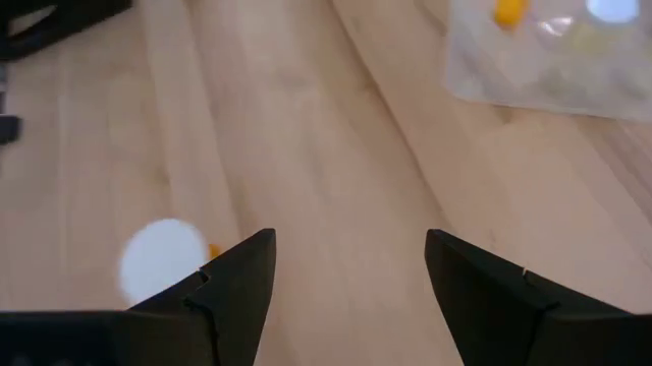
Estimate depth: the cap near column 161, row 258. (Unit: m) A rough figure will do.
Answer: 0.18 metres.
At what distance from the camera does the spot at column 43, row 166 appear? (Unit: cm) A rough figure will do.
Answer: The depth is 30 centimetres.
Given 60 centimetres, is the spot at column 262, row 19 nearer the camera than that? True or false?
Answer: True
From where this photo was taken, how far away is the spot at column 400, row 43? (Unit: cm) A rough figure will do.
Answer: I'd estimate 30 centimetres.
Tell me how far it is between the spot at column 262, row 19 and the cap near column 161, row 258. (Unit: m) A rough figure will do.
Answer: Estimated: 0.27 metres.
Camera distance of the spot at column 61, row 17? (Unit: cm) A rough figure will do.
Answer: 36 centimetres, roughly.
